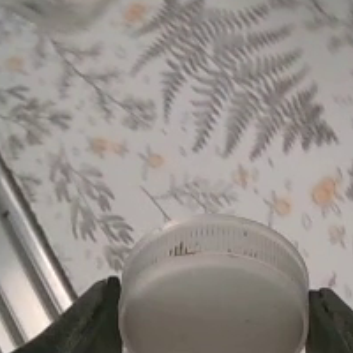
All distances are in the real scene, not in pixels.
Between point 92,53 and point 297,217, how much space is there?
0.19m

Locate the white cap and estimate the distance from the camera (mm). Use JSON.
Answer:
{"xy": [212, 302], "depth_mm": 138}

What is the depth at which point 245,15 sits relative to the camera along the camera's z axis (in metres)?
0.46

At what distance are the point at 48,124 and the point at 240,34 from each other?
144 mm

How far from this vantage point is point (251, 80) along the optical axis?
44.3cm

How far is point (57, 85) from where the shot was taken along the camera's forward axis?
0.49 metres

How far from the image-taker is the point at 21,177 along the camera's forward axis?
48.1 cm

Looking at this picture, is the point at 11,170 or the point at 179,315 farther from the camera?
the point at 11,170

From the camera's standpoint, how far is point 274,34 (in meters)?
0.45

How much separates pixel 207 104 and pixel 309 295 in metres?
0.32

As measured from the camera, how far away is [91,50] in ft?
1.61

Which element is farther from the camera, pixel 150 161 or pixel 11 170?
pixel 11 170

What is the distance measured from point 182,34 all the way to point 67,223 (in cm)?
14.6

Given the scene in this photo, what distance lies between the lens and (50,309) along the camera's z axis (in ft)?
1.47

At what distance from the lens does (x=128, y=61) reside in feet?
1.56

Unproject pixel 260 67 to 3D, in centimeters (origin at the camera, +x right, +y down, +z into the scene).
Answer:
(5.4, -6.9, 44.3)

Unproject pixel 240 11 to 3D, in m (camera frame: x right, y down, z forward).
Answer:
(0.043, -0.108, 0.458)
